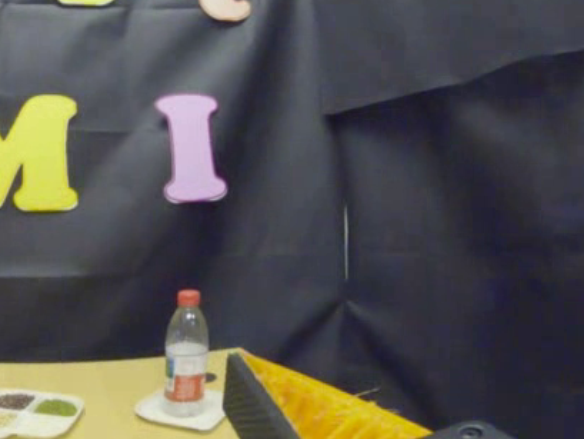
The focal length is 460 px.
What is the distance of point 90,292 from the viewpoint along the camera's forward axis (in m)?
0.976

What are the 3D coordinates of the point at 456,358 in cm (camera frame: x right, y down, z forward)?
(40.2, 35.7, 95.8)

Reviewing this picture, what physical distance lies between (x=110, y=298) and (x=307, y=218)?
0.549m

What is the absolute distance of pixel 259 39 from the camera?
120.1cm

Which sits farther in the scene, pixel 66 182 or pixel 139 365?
pixel 66 182

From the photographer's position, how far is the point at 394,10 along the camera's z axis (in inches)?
40.47

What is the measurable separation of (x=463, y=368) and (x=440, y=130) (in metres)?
0.592

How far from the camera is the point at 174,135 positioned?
1092mm

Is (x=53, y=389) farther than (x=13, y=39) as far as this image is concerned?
No

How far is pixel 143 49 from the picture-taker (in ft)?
3.518

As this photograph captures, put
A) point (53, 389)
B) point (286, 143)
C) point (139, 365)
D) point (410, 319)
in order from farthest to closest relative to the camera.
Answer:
point (286, 143) > point (410, 319) > point (139, 365) > point (53, 389)

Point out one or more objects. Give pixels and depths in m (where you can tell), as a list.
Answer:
- water bottle [186, 353]
- small divided dish [36, 412]: 0.549 m

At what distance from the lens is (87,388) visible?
0.709 m

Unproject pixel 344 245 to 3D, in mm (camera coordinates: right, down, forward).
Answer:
(149, 81, 1265)

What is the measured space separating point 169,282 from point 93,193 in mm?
309

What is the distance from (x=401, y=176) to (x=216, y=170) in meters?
0.466

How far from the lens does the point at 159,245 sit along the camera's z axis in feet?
3.507

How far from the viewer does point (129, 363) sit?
870 mm
